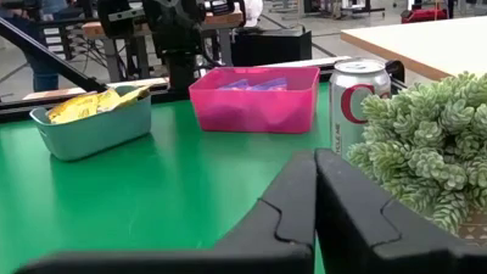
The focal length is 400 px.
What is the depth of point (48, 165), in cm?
54.5
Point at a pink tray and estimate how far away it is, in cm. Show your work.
Position in the image: (233, 111)
Edge pixels: (191, 100), (315, 100)
Size in pixels = 315 - 191 = 124 px
Physical size: about 18.4 cm
Distance from the camera = focal length * physical size / size in pixels = 400 * 18.4 / 124 = 59.4 cm
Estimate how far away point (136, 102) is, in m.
0.58
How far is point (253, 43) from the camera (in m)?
2.48
